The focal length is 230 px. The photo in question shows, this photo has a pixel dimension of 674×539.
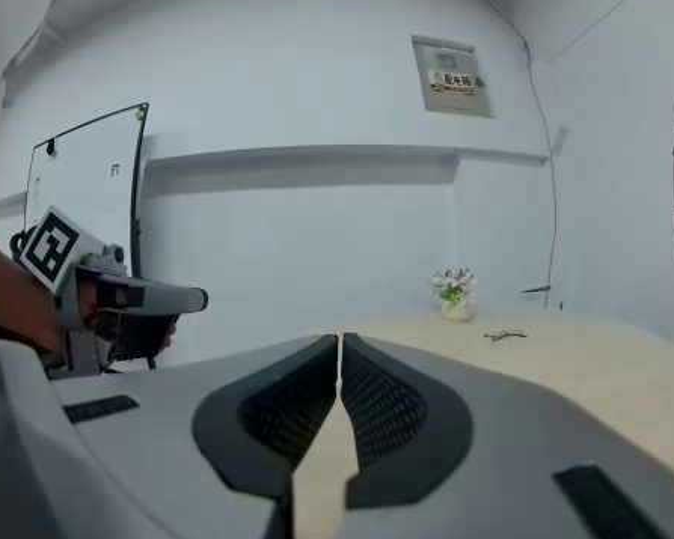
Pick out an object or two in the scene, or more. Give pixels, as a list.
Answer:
- whiteboard (89, 205)

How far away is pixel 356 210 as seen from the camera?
1121mm

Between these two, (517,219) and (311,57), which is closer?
(311,57)

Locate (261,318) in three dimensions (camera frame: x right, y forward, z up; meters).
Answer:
(-0.390, 1.175, -0.261)

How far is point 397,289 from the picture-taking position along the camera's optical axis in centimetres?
118.3

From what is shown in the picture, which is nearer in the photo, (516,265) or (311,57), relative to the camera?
(311,57)

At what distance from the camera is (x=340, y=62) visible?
2.866 feet

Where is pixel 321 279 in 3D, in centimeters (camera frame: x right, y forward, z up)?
(-7.6, 115.9, -5.1)

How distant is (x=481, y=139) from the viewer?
3.079 ft

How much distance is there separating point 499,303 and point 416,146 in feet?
3.143

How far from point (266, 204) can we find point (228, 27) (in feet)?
3.736

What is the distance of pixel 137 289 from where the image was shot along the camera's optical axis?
178mm

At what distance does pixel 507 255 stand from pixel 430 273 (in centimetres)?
44.8

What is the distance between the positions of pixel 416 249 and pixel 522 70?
1.452m

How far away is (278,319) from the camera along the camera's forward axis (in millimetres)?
1179

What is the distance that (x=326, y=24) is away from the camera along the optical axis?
833 mm

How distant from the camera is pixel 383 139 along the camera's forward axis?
0.931m
